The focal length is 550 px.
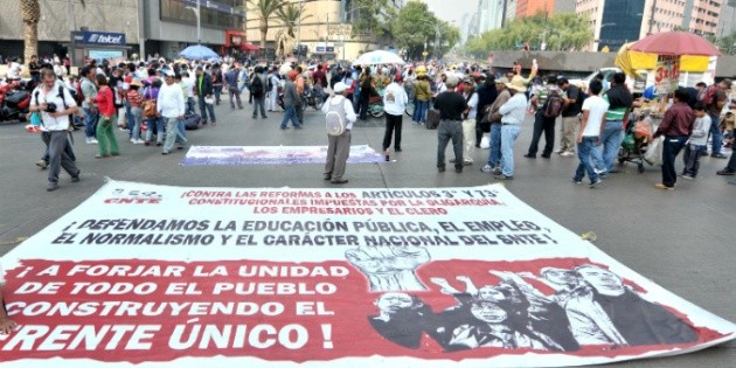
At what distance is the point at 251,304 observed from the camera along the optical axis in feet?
14.2

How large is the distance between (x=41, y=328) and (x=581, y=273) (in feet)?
14.7

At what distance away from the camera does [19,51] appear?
131 ft

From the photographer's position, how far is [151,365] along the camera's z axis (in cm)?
346

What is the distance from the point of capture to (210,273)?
16.1 feet

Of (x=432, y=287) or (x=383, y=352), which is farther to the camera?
(x=432, y=287)

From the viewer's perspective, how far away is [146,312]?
4148 millimetres

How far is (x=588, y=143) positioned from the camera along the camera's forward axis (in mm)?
9062

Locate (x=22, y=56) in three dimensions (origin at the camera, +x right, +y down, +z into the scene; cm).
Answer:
(-2523, -931, 3997)

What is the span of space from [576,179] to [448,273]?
535 cm

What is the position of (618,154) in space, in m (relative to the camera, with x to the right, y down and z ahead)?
(5.07, -0.59, 11.05)

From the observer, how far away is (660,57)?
39.5ft

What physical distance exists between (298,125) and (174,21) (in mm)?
43876

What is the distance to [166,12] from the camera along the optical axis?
170 ft

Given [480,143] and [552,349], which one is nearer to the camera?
[552,349]

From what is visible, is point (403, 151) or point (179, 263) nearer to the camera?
point (179, 263)

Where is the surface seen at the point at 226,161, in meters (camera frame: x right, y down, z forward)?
(-2.72, -0.43, 10.48)

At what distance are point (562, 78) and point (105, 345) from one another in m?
10.2

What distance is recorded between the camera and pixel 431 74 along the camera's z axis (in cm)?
3334

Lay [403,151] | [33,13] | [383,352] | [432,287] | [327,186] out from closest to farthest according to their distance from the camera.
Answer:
[383,352] → [432,287] → [327,186] → [403,151] → [33,13]

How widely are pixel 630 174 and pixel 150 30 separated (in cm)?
4879

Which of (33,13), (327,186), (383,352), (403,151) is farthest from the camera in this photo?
(33,13)

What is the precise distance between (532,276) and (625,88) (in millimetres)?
5730
